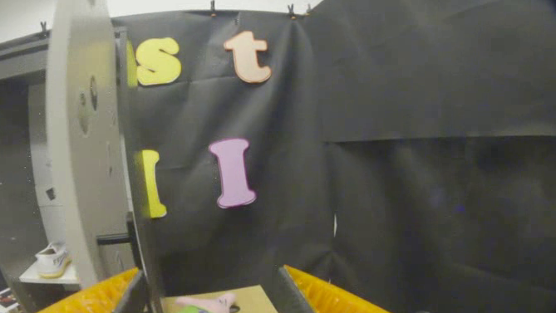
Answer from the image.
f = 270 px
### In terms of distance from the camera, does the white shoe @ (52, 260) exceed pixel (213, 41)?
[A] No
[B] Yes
A

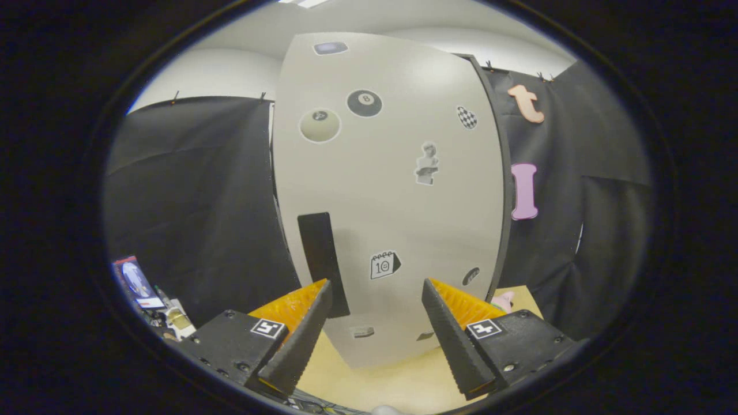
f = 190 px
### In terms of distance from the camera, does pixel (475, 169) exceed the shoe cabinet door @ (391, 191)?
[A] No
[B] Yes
B

